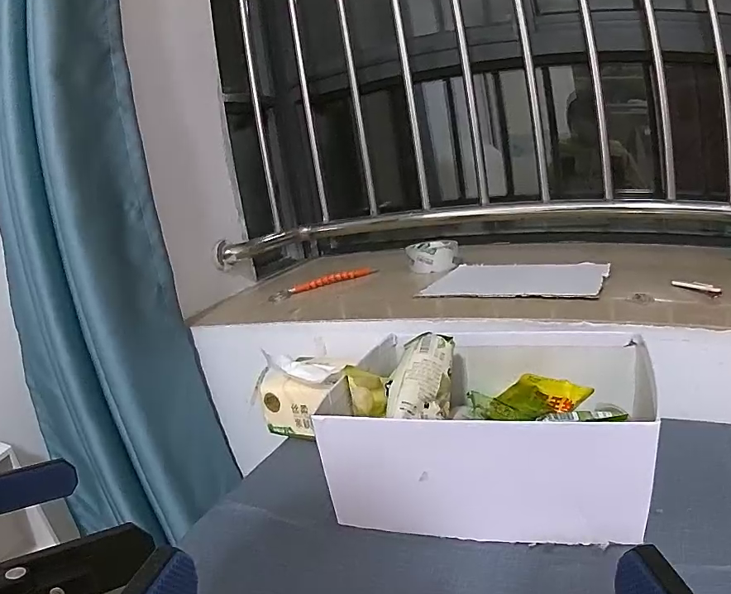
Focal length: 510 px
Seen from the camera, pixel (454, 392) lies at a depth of 58.1 cm.
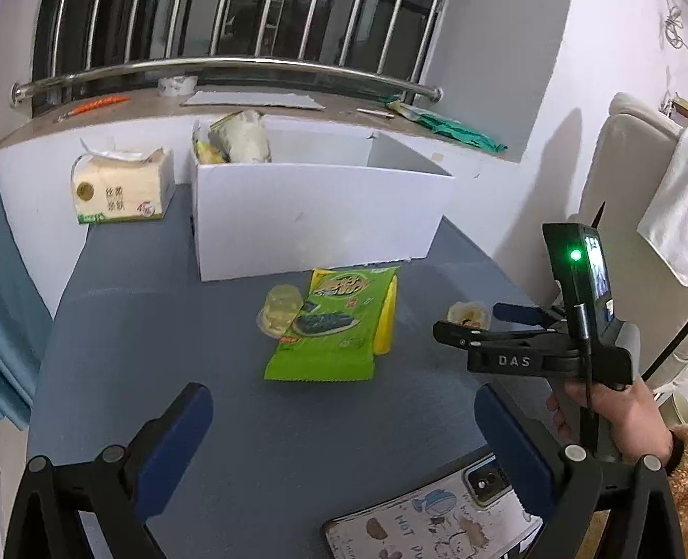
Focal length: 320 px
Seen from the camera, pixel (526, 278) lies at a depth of 106.8 cm.
